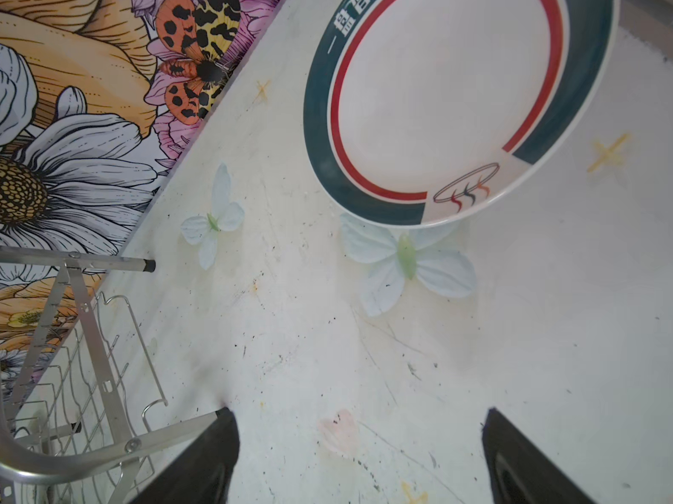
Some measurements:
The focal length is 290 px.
Input: Is the dish rack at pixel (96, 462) leftwards compared to the claw? Yes or no?
Output: Yes.
Input: With 0.1 m more along my pointing direction, would I still be short of the dish rack? Yes or no?
Output: No.
